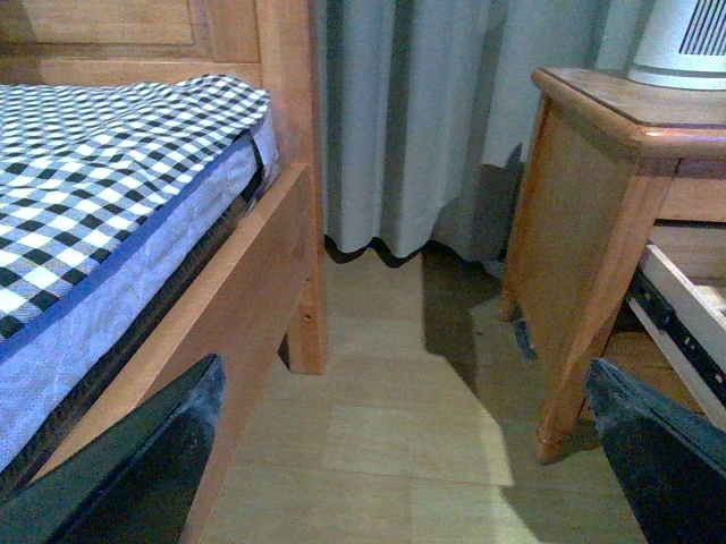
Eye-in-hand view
Need the farther of the point at x=516, y=509 and the checked mattress at pixel x=103, y=204 from the camera.
point at x=516, y=509
Compute the norm of the vector from the point at x=574, y=506 to the checked mattress at pixel x=103, y=204. Use centimetres. A rough figure will do. Leave out the unit.
65
Quick one: the point at x=574, y=506 nearer the lens than the point at x=647, y=490? True or false?
False
The point at x=264, y=23 vs the point at x=450, y=122, which is nearer the lens?
point at x=264, y=23
What distance is the point at x=542, y=300 from the camera at? Use centimetres. A rough figure will do. Leave out the unit.
66
Give the depth of the point at x=209, y=146 relative to the camera. Use centimetres. A rough figure will do. Leave out the unit.
38
How far off is the point at x=647, y=490 from the point at x=450, y=122? Use centimetres. A rough figure will do. Leave out the unit.
94
